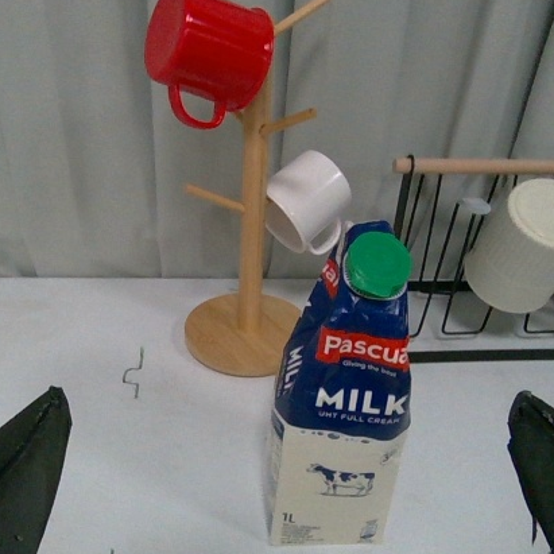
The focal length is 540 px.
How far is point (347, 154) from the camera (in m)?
0.524
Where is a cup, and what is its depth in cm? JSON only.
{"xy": [309, 192], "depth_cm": 46.3}
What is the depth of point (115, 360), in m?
0.505
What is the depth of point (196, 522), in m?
0.363
